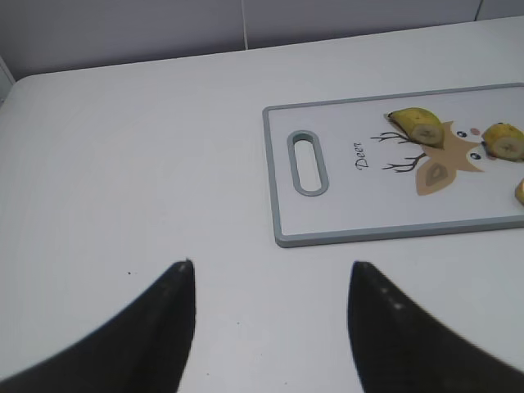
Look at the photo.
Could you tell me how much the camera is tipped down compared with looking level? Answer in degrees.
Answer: 49
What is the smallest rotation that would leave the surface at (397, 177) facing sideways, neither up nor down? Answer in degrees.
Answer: 90
